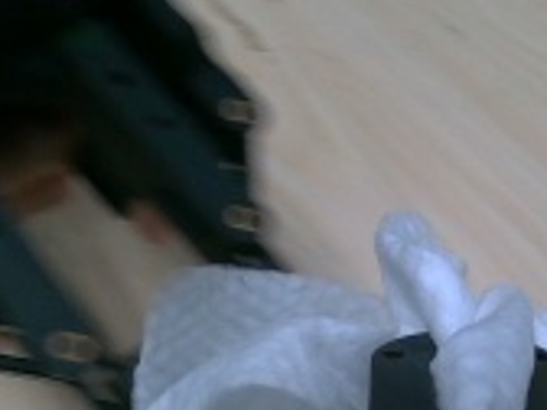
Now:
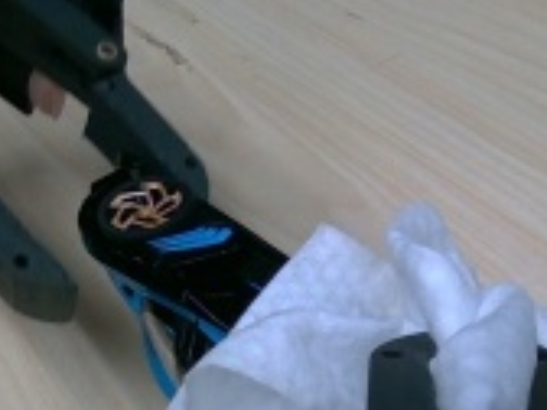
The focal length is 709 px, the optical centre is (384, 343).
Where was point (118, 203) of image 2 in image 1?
moved
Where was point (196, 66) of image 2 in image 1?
[278, 58]
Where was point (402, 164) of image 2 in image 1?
[508, 230]
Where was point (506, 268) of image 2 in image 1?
out of view
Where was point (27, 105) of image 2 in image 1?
moved
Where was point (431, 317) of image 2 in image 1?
moved
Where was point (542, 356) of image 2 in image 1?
on the gripper
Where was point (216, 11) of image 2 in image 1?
out of view
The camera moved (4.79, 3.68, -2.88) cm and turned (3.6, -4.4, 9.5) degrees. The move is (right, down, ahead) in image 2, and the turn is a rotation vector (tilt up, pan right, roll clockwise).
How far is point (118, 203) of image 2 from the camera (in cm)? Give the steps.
In image 1: it moved, so can't triangulate
Depth by eye ≈ 16.2 cm
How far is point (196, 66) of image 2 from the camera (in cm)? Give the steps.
In image 1: (278, 58)
Lens distortion: small
Corrected for the turn = (278, 58) rotated by (-3.6, 4.4, -9.5) degrees = (294, 127)
Disparity in x = 294 − 196 = 98 px
Pixels from centre = 294 − 384 = -90 px
Depth = (focal length × move right − pixels from centre × move ahead) / disparity = (709 × 4.79 − (-90) × (-2.88)) / 98 = (3396.11 − 259.2) / 98 = 3136.91 / 98 = 32.0 cm
